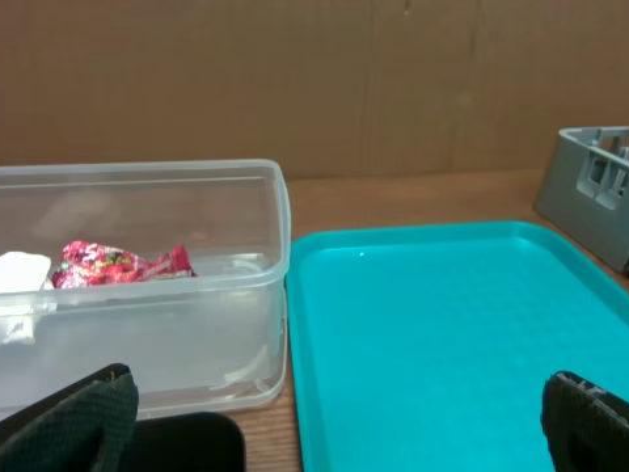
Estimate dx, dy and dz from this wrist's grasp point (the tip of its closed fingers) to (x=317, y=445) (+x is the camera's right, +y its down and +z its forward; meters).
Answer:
(-0.003, 0.093, 0.163)

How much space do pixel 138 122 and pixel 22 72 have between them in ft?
0.435

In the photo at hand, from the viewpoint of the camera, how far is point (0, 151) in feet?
1.865

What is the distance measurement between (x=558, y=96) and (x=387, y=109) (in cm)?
26.6

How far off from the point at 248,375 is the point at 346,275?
154 mm

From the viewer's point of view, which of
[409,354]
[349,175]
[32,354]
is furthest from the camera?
[349,175]

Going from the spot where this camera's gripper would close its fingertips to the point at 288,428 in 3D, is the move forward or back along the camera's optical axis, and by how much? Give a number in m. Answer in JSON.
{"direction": "forward", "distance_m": 0.178}

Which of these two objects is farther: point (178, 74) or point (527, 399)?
point (178, 74)

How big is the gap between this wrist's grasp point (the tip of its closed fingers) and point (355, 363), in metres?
0.232

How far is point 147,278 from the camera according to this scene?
355 mm

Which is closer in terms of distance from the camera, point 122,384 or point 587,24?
point 122,384

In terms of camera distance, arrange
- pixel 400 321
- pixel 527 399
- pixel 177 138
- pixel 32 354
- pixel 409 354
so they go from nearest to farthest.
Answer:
1. pixel 32 354
2. pixel 527 399
3. pixel 409 354
4. pixel 400 321
5. pixel 177 138

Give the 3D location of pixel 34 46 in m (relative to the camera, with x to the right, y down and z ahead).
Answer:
(-0.322, -0.219, 0.510)

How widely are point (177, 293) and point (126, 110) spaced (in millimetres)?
409

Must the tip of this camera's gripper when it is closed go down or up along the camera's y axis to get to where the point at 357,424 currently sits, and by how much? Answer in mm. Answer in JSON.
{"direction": "down", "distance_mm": 88}

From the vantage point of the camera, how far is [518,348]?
12.90 inches

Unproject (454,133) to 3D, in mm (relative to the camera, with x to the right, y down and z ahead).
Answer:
(208, -153, 620)

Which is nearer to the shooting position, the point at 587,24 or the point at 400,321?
the point at 400,321

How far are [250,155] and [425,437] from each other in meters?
0.445

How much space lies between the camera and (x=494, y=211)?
53.9 centimetres

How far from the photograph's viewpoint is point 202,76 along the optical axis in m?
0.542

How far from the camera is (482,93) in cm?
59.5

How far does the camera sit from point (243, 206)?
406mm

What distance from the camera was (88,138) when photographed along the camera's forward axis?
56.9 cm

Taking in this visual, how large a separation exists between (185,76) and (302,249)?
279mm

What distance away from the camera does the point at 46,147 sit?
57.1 cm

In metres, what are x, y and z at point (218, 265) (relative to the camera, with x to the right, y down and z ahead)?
(-0.093, 0.029, 0.421)
